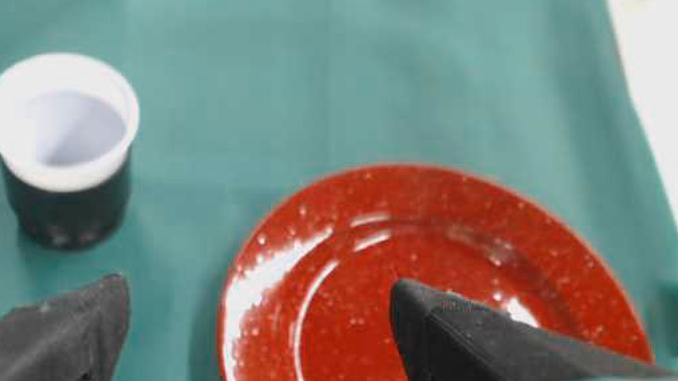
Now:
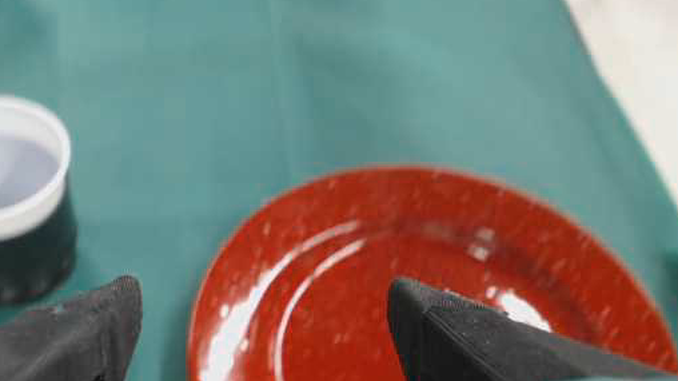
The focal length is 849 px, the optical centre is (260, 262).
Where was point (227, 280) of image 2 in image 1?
[261, 253]
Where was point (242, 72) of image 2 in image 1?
[297, 52]
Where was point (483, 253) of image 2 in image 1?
[498, 259]
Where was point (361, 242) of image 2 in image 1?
[387, 233]
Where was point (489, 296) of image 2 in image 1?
[496, 298]
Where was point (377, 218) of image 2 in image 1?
[405, 213]
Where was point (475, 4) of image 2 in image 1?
[527, 12]
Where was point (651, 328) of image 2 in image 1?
[638, 351]
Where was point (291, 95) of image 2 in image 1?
[340, 81]
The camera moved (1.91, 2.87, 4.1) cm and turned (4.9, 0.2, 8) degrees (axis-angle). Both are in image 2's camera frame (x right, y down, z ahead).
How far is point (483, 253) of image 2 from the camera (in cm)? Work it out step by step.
In image 1: (498, 259)
Lens distortion: small
With the camera's turn undone = (498, 259) rotated by (-4.9, -0.2, -8) degrees = (498, 299)
Shift in y = 299 − 253 = 46 px
Pixels from centre = 299 − 262 = 37 px
Depth = (focal length × move down − pixels from centre × move ahead) / shift = (849 × 2.87 − 37 × 4.1) / 46 = (2436.63 − 151.7) / 46 = 2284.93 / 46 = 49.7 cm
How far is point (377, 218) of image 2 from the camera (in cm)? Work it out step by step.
In image 1: (405, 213)
Lens distortion: small
With the camera's turn undone = (405, 213) rotated by (-4.9, -0.2, -8) degrees = (398, 266)
Shift in y = 266 − 218 = 48 px
Pixels from centre = 266 − 262 = 4 px
Depth = (focal length × move down − pixels from centre × move ahead) / shift = (849 × 2.87 − 4 × 4.1) / 48 = (2436.63 − 16.4) / 48 = 2420.23 / 48 = 50.4 cm
